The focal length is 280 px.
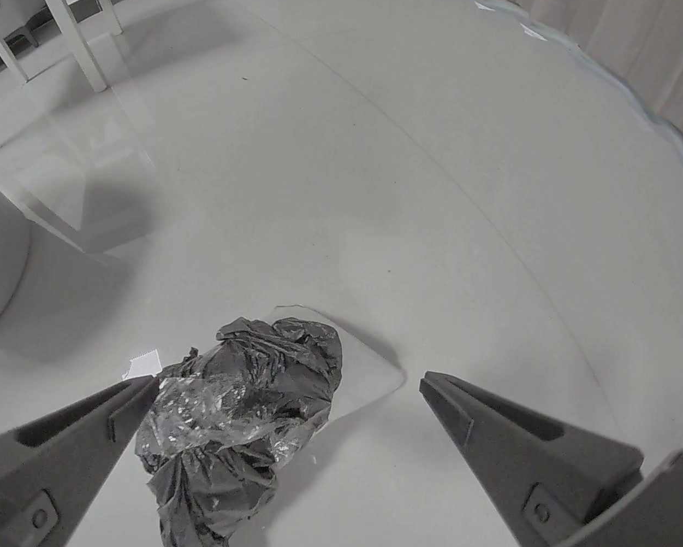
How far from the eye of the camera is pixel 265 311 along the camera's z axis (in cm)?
21.9

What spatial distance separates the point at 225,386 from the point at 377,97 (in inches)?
14.63

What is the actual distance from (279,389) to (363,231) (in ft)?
0.54

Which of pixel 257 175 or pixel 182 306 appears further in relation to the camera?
pixel 257 175

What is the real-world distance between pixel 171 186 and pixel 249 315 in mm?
172

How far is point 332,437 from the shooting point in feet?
0.62

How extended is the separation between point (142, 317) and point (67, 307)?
9.4 centimetres

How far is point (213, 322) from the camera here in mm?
211

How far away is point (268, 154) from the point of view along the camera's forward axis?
0.931 ft

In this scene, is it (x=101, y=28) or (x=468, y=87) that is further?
(x=101, y=28)

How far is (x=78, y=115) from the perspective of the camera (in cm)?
30.6

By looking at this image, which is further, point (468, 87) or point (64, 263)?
point (468, 87)

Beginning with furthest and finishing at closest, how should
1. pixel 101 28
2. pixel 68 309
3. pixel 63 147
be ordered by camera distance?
pixel 101 28, pixel 63 147, pixel 68 309

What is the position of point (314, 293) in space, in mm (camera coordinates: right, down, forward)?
(-22, 16, 229)

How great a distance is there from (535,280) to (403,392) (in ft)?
0.54

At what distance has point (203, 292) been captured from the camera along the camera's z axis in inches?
8.65

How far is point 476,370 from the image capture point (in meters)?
0.22

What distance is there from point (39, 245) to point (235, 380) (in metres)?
0.32

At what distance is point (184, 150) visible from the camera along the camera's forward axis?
28.0 centimetres

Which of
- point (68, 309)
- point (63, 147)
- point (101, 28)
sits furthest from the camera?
point (101, 28)

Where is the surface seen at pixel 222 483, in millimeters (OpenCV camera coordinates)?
(-50, 100, 110)

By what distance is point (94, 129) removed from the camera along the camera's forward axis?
0.952 ft

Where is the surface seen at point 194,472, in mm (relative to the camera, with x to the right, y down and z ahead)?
(-61, 93, 104)
